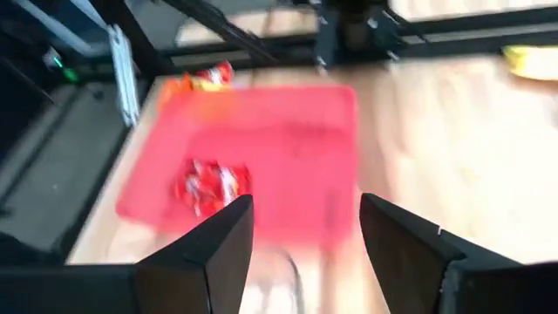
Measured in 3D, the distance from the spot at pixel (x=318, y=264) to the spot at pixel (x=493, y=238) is 18 cm.
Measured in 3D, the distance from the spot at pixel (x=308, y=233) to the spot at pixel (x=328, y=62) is 27 cm.
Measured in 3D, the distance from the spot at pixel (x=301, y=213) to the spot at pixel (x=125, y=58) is 38 cm.
